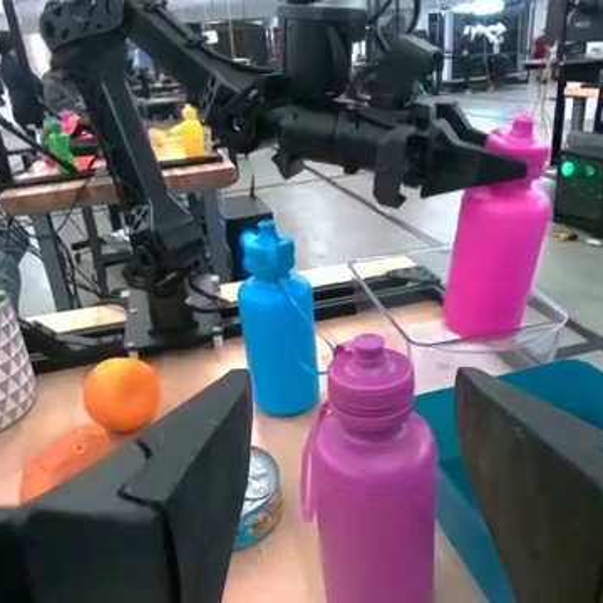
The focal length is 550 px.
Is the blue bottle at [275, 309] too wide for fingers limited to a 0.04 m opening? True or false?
true
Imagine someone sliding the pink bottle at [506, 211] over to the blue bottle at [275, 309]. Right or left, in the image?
left
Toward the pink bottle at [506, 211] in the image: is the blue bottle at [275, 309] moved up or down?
up
